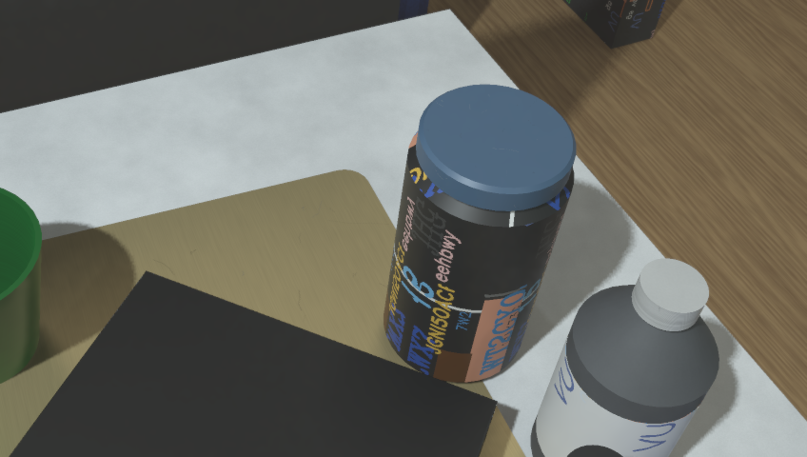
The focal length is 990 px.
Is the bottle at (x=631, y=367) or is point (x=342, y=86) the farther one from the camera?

Point (x=342, y=86).

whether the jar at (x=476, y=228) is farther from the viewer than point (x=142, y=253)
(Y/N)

N.

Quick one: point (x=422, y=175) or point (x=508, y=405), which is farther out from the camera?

Point (x=508, y=405).

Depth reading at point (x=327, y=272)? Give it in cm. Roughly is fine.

About 59 cm.

